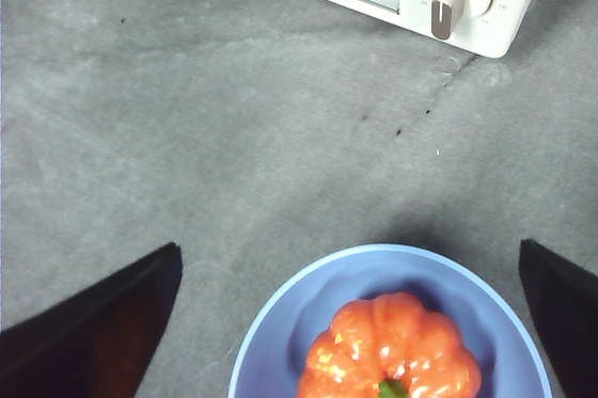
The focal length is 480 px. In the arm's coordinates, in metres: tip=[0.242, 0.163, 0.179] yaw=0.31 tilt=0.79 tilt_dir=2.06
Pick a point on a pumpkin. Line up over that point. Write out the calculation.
Pumpkin: at (390, 351)
Going straight down, the gripper lands at: (389, 296)
Gap right in the image ≈ 0.000 m
Gap up in the image ≈ -0.022 m
Image right, in the arm's axes = (cos(yaw), sin(yaw)) = (cos(0.31), sin(0.31)) = (0.952, 0.305)
Image up, in the arm's axes = (-sin(yaw), cos(yaw)) = (-0.305, 0.952)
Move = gap right × image right + gap up × image up = 0.000 × (0.952, 0.305) + (-0.022) × (-0.305, 0.952) = (0.007, -0.021) m
Target = tip + move = (0.242, 0.163) + (0.007, -0.021) = (0.249, 0.142) m
Distance to move = √(0.007² + (-0.021)²) = 0.022 m
Lined up to begin with (within 0.02 m)? 0.022 ≥ 0.02, so no
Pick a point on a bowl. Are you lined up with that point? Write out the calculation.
Bowl: at (449, 276)
Going straight down, the gripper lands at: (389, 296)
Gap right in the image ≈ 0.026 m
Gap up in the image ≈ 0.009 m
Image right, in the arm's axes = (cos(yaw), sin(yaw)) = (cos(0.31), sin(0.31)) = (0.952, 0.305)
Image up, in the arm's axes = (-sin(yaw), cos(yaw)) = (-0.305, 0.952)
Move = gap right × image right + gap up × image up = 0.026 × (0.952, 0.305) + 0.009 × (-0.305, 0.952) = (0.022, 0.016) m
Target = tip + move = (0.242, 0.163) + (0.022, 0.016) = (0.264, 0.179) m
Distance to move = √(0.022² + 0.016²) = 0.027 m
Lined up (within 0.02 m)? 0.027 ≥ 0.02, so no
